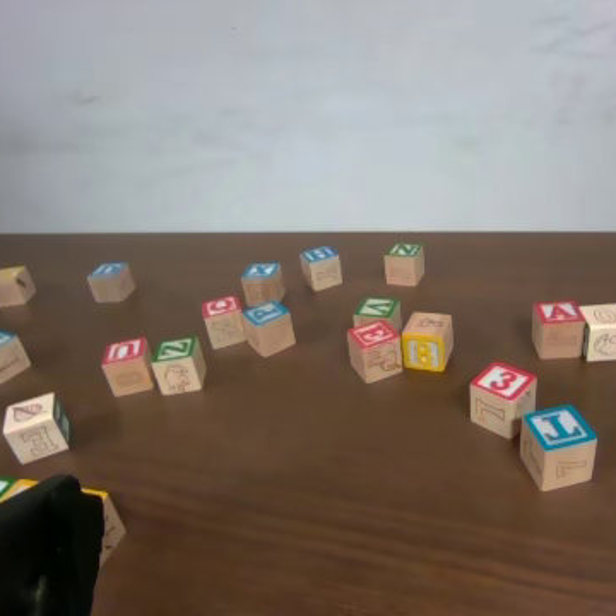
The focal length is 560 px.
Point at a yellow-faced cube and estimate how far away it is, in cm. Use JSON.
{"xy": [428, 331], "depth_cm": 39.9}
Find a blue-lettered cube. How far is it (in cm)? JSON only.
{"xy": [269, 327], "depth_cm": 44.1}
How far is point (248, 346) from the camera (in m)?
0.465
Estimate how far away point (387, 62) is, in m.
0.556
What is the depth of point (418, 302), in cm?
49.8
